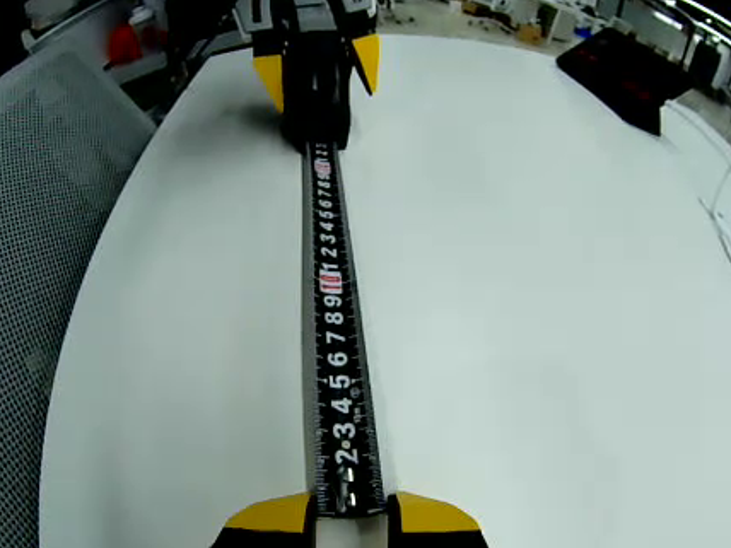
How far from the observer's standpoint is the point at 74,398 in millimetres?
135

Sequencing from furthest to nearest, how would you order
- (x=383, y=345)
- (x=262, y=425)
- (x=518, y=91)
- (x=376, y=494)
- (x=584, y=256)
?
(x=518, y=91) > (x=584, y=256) > (x=383, y=345) > (x=262, y=425) > (x=376, y=494)

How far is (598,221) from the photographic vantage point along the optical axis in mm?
228

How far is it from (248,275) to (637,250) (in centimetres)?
26.6

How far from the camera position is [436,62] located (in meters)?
0.415

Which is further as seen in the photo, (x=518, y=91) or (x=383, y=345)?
(x=518, y=91)

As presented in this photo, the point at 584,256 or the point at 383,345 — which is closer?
the point at 383,345

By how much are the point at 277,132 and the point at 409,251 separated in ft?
0.555

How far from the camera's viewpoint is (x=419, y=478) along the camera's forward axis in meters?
0.125

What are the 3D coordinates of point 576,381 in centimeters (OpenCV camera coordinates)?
(10.5, 5.0, 15.1)

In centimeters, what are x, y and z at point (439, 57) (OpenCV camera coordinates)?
(10.5, -30.6, 43.4)

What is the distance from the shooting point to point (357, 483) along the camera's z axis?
0.109 m

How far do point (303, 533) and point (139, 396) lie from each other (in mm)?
117

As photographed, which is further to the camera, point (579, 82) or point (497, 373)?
point (579, 82)

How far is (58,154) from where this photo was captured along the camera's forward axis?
208 millimetres

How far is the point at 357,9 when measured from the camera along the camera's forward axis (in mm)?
223

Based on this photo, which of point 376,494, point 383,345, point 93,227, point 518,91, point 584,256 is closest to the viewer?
point 376,494

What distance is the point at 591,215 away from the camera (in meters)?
0.230

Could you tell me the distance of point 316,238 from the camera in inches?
7.45

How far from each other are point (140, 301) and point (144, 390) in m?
0.056

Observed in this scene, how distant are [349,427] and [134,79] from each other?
4.175 feet

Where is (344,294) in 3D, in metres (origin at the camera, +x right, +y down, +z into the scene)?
(-0.010, 0.010, 0.168)

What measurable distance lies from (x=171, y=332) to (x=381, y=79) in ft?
1.104
